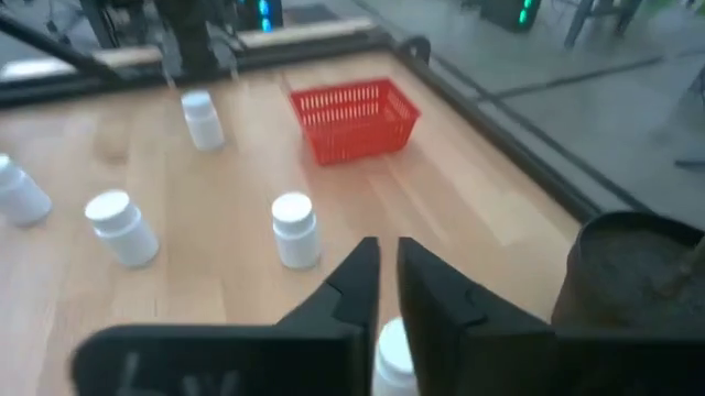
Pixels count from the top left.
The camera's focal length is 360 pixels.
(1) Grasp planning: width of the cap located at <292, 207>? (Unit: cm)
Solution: 3.4 cm.
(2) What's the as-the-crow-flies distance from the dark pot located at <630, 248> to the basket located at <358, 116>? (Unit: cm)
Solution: 38.1 cm.
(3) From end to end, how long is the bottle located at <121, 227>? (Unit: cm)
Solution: 7.8 cm.
